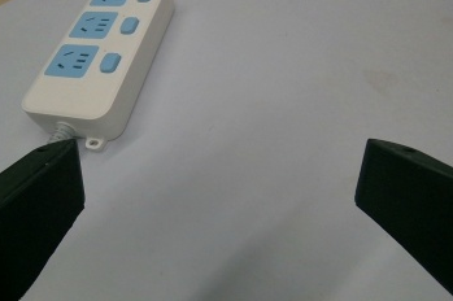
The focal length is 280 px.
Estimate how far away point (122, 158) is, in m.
0.198
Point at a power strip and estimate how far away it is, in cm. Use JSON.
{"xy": [82, 94], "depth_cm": 19.5}
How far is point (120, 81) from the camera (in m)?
0.197
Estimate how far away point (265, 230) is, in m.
0.161
